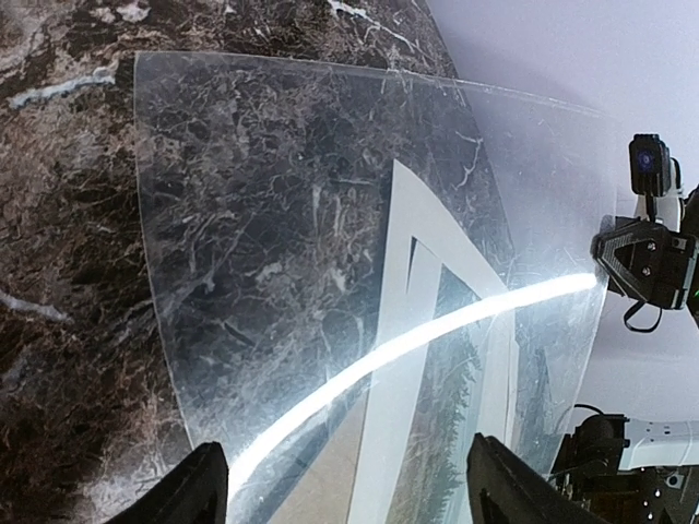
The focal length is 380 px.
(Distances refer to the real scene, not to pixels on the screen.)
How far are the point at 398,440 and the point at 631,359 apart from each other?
59.9 cm

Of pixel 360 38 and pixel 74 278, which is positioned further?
pixel 360 38

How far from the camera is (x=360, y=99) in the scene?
24.1 cm

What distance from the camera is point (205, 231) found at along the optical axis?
0.138m

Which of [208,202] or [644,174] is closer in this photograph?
[208,202]

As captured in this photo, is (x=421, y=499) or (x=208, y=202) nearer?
(x=208, y=202)

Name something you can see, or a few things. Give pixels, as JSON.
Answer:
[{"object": "clear plastic sheet", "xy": [306, 218]}]

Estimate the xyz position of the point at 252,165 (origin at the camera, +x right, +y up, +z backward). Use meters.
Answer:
(-0.039, 0.044, -0.161)

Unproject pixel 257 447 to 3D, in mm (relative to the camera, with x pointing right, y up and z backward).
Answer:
(-34, -75, -139)

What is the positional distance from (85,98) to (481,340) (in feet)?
1.139

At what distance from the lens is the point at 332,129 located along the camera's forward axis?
0.693 feet

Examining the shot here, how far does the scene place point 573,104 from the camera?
44.5cm

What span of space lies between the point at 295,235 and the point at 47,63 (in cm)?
13.1

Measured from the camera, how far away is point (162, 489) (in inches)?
2.54

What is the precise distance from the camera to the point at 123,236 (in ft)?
0.367

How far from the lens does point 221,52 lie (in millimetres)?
153

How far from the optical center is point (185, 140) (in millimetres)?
135

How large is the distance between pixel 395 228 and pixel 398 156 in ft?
0.200
